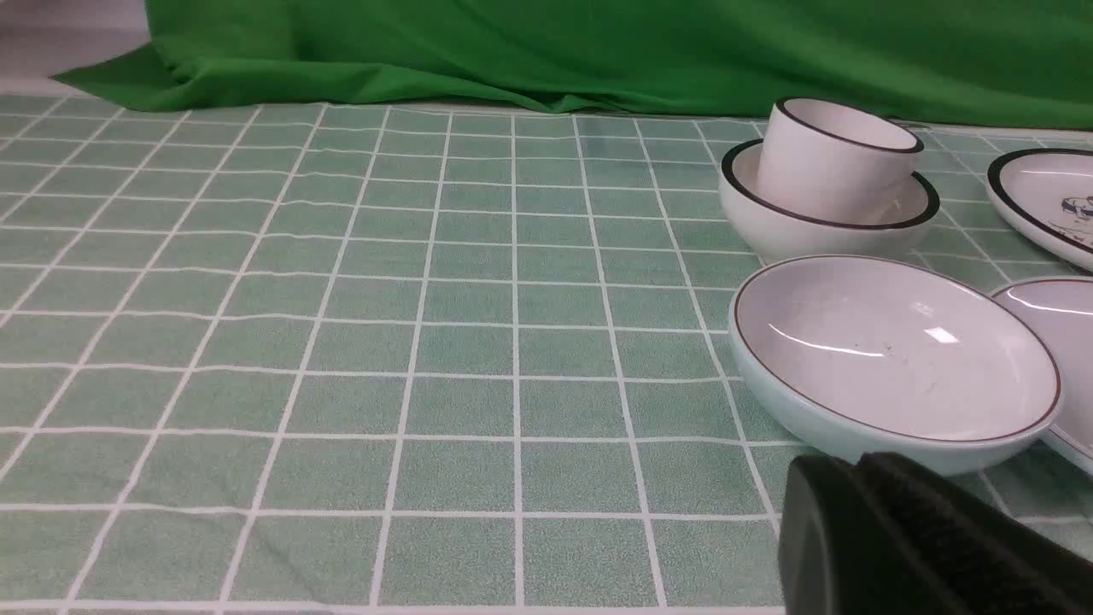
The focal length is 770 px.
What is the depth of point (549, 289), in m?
0.395
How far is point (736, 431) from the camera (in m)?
0.321
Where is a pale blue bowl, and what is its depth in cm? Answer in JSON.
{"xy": [889, 350], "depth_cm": 37.4}
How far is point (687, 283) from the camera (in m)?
0.413
